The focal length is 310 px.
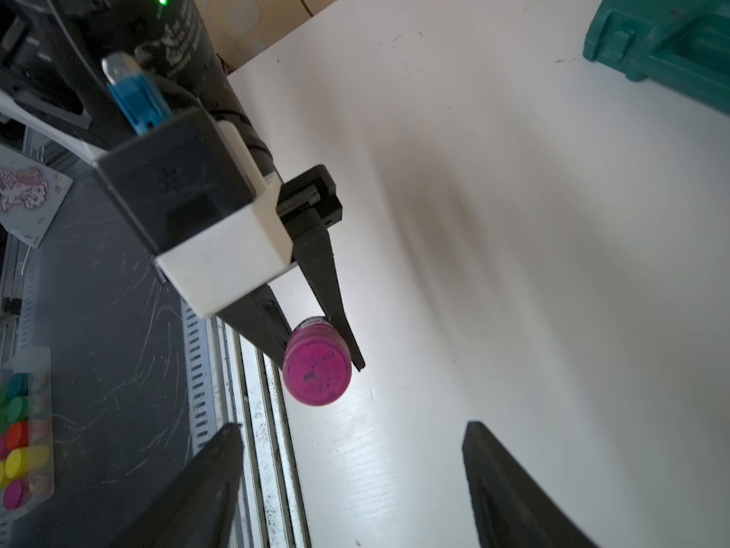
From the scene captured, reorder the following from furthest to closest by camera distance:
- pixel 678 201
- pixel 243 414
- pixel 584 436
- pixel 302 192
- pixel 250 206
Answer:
1. pixel 243 414
2. pixel 678 201
3. pixel 584 436
4. pixel 302 192
5. pixel 250 206

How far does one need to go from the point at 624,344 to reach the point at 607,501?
0.115 metres

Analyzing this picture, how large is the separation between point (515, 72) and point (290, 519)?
0.518 meters

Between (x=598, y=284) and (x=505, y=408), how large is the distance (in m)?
0.132

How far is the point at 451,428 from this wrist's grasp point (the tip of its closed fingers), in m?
0.230

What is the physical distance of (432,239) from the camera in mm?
341

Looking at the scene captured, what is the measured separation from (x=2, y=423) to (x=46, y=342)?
4.65 inches

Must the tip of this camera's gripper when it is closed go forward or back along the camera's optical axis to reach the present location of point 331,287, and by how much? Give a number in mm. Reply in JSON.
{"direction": "forward", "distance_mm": 69}

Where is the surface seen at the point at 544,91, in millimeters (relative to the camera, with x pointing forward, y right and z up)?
(345, 195, 186)

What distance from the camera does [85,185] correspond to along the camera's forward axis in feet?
1.866

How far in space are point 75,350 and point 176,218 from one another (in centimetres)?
58.1

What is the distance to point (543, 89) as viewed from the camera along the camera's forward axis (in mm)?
346

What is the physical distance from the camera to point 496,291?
0.310 meters

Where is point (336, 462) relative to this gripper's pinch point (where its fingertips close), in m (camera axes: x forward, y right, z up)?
(0.219, -0.025, -0.130)

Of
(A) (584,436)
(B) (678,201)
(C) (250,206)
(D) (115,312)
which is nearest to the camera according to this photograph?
(C) (250,206)

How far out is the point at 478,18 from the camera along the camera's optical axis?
394 mm

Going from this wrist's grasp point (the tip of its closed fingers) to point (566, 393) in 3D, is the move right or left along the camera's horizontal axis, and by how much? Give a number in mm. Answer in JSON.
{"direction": "right", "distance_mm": 176}

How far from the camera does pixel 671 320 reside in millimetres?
266

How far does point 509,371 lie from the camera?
290 mm

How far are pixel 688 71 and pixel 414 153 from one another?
0.240 meters

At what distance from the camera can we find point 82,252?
1.706 ft

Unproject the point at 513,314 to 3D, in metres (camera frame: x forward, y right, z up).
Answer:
(0.300, 0.139, -0.036)

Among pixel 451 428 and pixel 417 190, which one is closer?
pixel 451 428

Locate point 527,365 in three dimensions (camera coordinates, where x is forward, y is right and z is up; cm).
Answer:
(28.7, 14.5, -7.7)

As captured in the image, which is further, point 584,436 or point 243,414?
point 243,414

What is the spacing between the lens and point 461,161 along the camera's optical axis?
1.157 ft
